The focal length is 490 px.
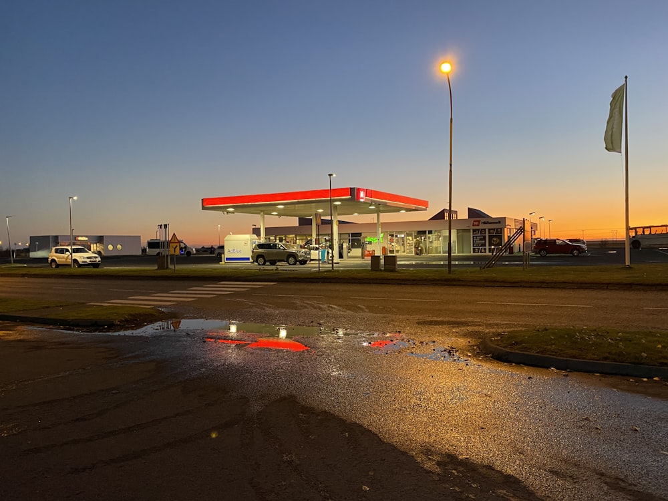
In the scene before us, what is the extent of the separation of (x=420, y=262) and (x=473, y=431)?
37.6 meters

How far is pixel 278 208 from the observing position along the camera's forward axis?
4981cm

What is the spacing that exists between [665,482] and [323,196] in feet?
128

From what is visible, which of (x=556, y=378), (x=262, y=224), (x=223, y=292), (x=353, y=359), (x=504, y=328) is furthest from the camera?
(x=262, y=224)

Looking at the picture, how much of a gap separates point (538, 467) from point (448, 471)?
2.45 ft

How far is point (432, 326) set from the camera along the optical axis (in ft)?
35.6

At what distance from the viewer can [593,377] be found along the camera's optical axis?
6.66 m

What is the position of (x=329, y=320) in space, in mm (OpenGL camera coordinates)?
(-107, -1719, -12086)

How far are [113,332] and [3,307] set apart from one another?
246 inches

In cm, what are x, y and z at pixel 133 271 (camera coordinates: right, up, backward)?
(-1341, -141, -3291)

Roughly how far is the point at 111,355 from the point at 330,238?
48.6 m

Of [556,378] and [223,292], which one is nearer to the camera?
[556,378]

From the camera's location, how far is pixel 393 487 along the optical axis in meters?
3.69

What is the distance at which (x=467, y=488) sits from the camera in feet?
12.0

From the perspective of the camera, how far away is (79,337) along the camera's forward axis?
10602mm

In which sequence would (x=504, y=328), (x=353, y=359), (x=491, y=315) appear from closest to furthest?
(x=353, y=359) < (x=504, y=328) < (x=491, y=315)

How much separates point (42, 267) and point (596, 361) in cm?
4806

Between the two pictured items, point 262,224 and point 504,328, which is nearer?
point 504,328

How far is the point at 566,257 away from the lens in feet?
153

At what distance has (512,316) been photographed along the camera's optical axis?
11922 mm

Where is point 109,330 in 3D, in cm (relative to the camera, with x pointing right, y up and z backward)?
(-520, -185, -1136)

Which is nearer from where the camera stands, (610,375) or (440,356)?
(610,375)

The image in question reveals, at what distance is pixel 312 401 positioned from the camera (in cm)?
577
